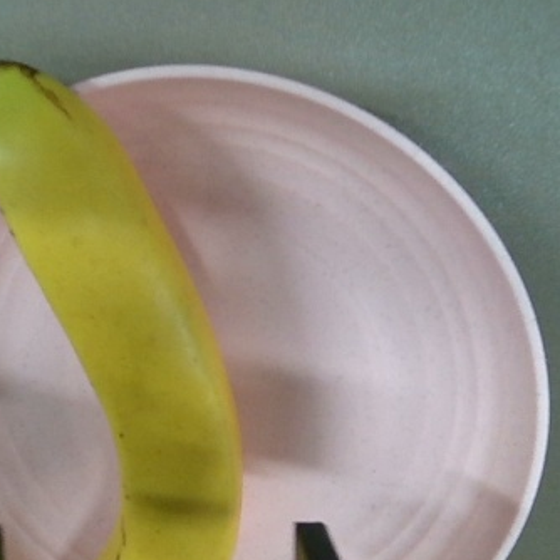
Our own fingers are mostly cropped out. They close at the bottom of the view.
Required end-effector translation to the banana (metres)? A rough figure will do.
Left 0.01 m, up 0.08 m, back 0.00 m

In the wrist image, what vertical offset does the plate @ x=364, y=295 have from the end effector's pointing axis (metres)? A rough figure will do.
Up 0.06 m

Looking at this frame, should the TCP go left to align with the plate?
No

